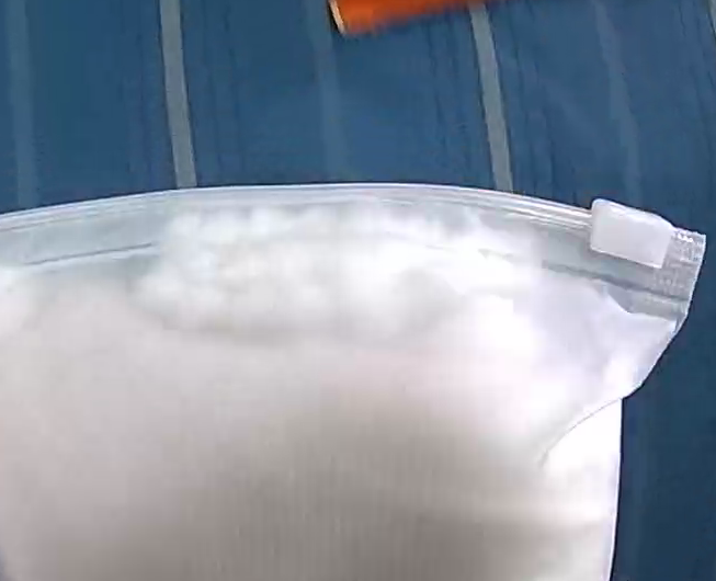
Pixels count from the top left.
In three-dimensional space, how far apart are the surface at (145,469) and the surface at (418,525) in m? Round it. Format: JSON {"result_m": 0.03}
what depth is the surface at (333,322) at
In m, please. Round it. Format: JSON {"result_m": 0.07}
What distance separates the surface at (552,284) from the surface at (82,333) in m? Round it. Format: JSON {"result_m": 0.05}
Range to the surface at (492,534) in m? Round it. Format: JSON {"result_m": 0.07}
